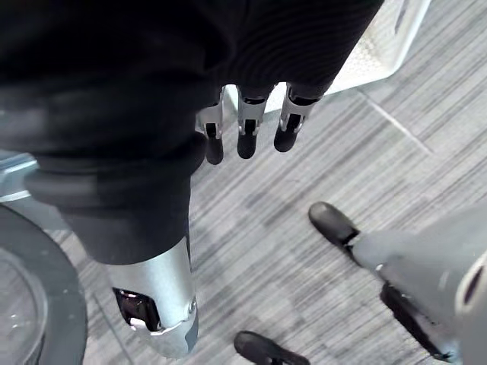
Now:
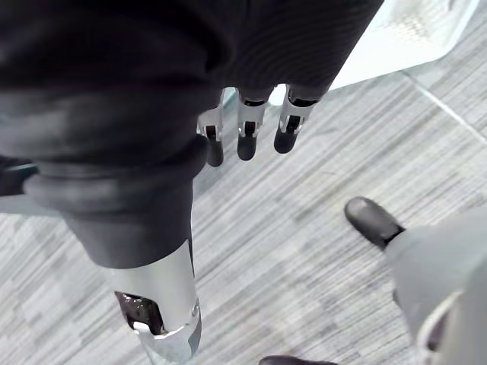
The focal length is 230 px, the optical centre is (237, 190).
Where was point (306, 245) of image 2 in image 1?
[275, 247]
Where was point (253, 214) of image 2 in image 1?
[227, 221]
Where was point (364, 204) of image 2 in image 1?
[325, 209]
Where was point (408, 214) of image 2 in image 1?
[362, 217]
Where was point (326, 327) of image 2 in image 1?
[296, 322]
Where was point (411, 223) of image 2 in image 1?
[365, 225]
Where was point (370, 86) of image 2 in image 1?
[328, 101]
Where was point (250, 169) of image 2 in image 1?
[223, 177]
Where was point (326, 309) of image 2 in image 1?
[295, 306]
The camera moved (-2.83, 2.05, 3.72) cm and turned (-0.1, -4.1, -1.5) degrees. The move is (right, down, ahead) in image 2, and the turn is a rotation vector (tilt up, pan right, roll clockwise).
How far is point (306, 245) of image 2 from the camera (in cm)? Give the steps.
Match in image 1: (275, 247)
Lens distortion: small
Without the rotation = (275, 247) rotated by (0.1, 4.1, 1.5) degrees = (291, 249)
Shift in x = 291 - 306 = -15 px
Pixels from centre = 291 - 237 = 54 px
Depth = (focal length * move right - pixels from centre * move ahead) / shift = (230 * (-2.83) - 54 * 3.72) / (-15) = (-650.9 - 200.88) / (-15) = -851.78 / (-15) = 56.8 cm
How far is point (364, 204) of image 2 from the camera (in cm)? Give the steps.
Match in image 1: (325, 209)
Lens distortion: small
Without the rotation = (325, 209) rotated by (0.1, 4.1, 1.5) degrees = (344, 212)
Shift in x = 344 - 364 = -20 px
Pixels from centre = 344 - 237 = 107 px
Depth = (focal length * move right - pixels from centre * move ahead) / shift = (230 * (-2.83) - 107 * 3.72) / (-20) = (-650.9 - 398.04) / (-20) = -1048.94 / (-20) = 52.4 cm
